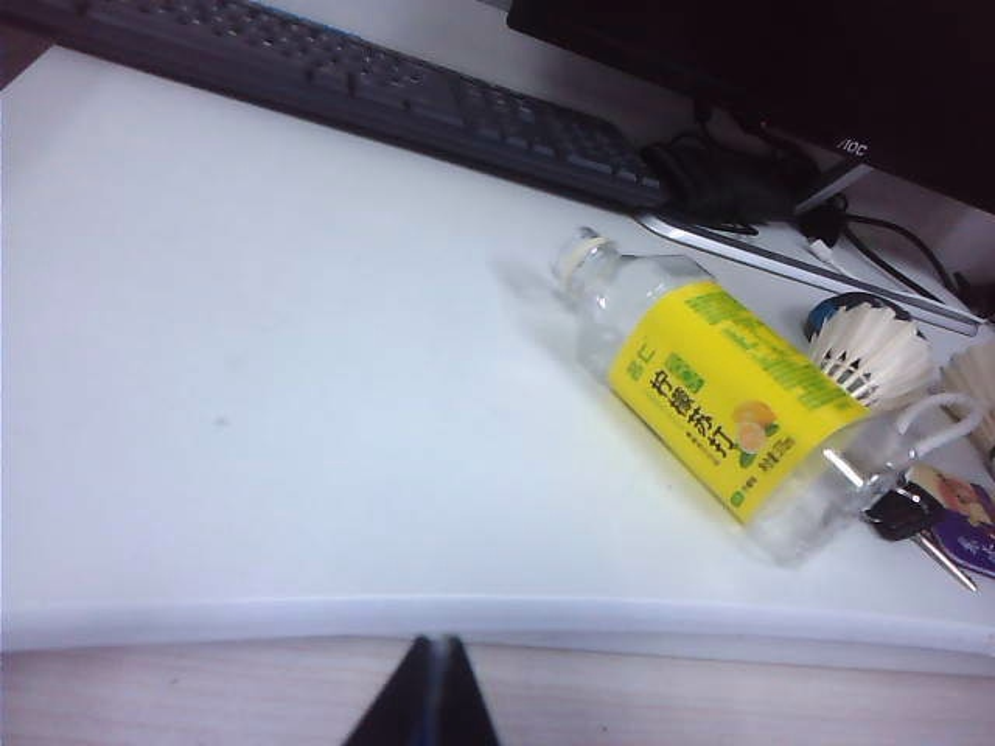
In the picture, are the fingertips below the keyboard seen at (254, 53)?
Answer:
yes
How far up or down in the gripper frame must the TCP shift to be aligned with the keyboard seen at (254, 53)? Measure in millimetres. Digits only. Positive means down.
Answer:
-45
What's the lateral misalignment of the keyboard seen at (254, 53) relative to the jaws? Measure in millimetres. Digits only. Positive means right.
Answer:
-136
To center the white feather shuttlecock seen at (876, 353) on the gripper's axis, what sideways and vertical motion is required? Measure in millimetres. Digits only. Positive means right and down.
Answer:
[181, 76]
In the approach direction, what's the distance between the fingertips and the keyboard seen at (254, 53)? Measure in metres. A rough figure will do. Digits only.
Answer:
0.36
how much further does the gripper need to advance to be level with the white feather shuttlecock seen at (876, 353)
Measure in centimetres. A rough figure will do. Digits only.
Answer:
24
